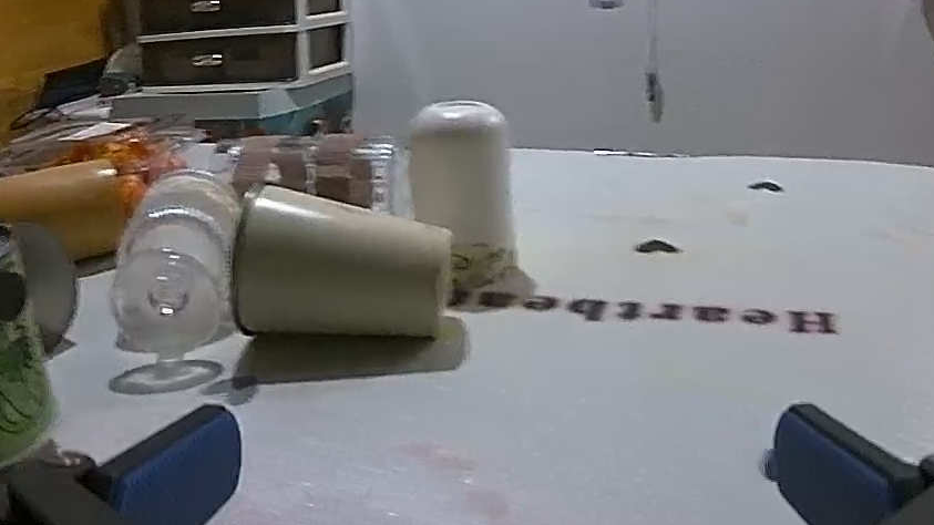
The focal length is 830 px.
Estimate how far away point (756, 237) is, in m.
0.54
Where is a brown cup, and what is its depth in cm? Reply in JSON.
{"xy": [54, 198], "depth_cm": 50.6}
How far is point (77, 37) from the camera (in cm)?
144.9
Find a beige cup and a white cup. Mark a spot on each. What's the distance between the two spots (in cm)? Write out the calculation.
Beige cup: pixel (337, 265), depth ≈ 39.3 cm
White cup: pixel (461, 176), depth ≈ 47.4 cm
Gap in the image plane ≈ 7.2 cm
Depth gap = 47.4 − 39.3 = 8.1 cm
Straight-line distance = √(gap in the image plane² + depth gap²) = √(7.2² + 8.1²) = 10.8 cm
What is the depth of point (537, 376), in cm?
37.9
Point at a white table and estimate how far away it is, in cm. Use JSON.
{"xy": [608, 436], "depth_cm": 32.6}
